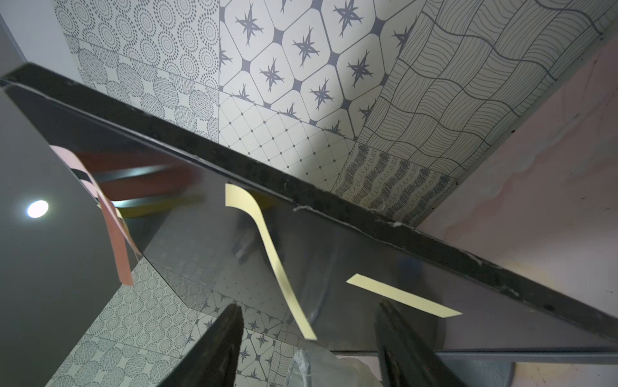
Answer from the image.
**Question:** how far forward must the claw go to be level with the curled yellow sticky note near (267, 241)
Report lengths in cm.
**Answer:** 4.4

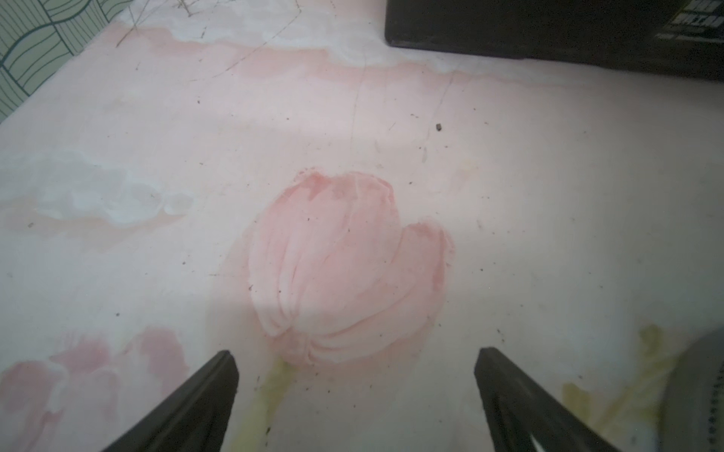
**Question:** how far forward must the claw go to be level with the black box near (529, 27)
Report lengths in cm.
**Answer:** 18.7

